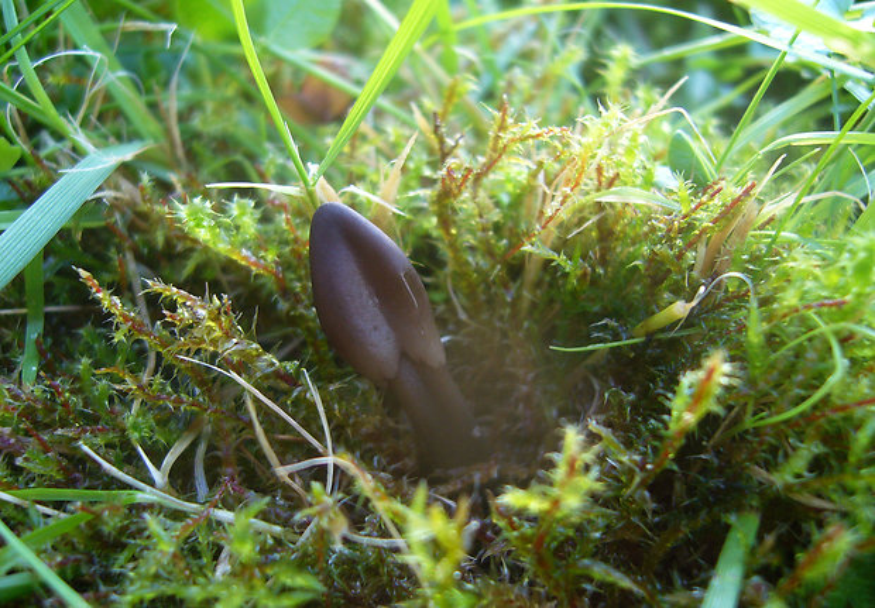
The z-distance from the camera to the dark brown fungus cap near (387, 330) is 5 inches.
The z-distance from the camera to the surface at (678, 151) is 5 inches.
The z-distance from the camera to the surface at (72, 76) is 6 inches.
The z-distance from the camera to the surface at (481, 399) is 6 inches.
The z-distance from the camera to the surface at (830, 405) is 4 inches.
